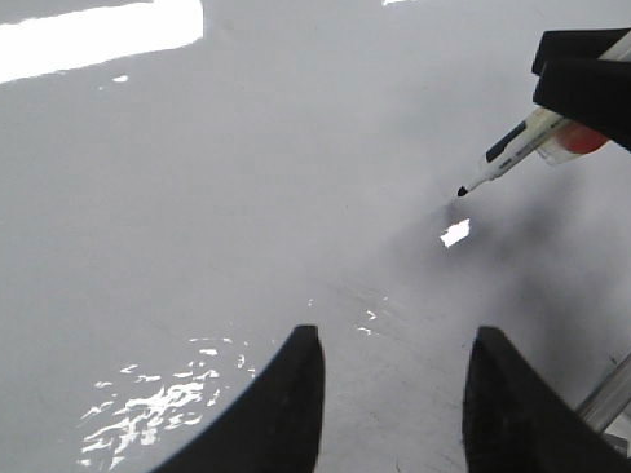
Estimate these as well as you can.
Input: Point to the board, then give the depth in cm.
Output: (246,164), 28.7 cm
